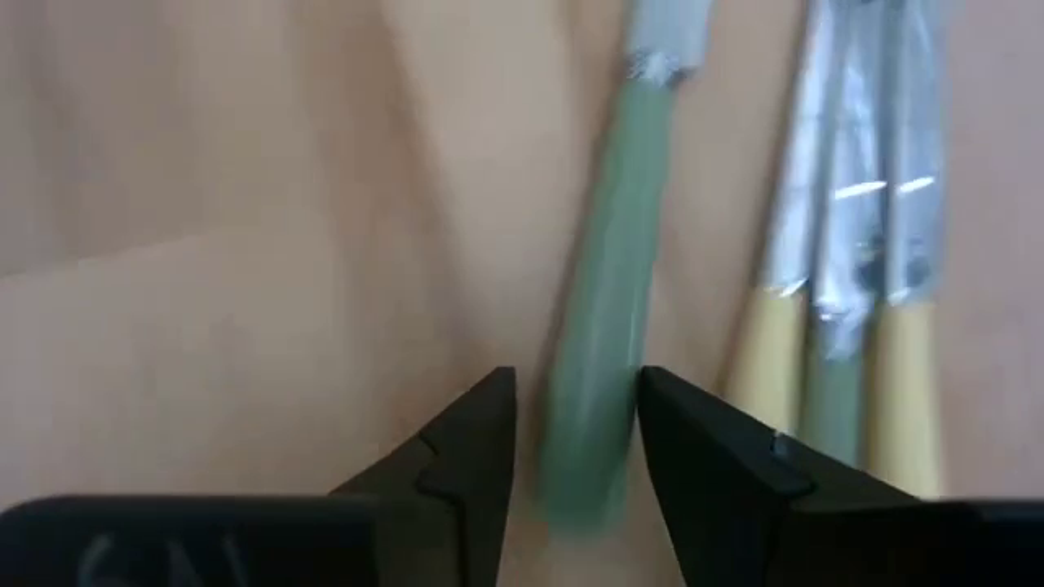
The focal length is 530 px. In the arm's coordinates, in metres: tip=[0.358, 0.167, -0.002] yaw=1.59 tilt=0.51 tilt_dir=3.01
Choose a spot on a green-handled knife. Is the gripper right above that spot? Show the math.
Green-handled knife: pixel (607, 326)
Going straight down, the gripper lands at: (574, 386)
Offset right in the image ≈ 0.007 m
Offset up in the image ≈ 0.013 m
Image right, in the arm's axes = (cos(yaw), sin(yaw)) = (cos(1.59), sin(1.59)) = (-0.019, 1.000)
Image up, in the arm's axes = (-sin(yaw), cos(yaw)) = (-1.000, -0.019)
Move = offset right × image right + offset up × image up = 0.007 × (-0.019, 1.000) + 0.013 × (-1.000, -0.019) = (-0.013, 0.007) m
New position = tip + move = (0.358, 0.167) + (-0.013, 0.007) = (0.345, 0.174) m
Length of the move = √((-0.013)² + 0.007²) = 0.015 m
Lined up (within 0.02 m)? 0.015 < 0.02, so yes
